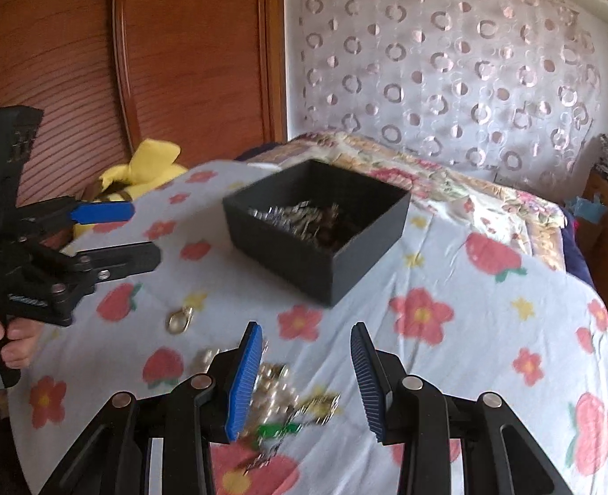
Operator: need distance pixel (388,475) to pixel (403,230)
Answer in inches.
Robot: 9.5 inches
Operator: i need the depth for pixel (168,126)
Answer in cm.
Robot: 81.8 centimeters
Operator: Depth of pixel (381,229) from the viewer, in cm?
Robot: 21.5 centimeters
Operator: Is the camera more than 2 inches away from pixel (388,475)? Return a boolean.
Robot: true
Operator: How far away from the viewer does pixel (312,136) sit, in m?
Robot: 1.317 meters
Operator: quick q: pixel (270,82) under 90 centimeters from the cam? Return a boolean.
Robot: false
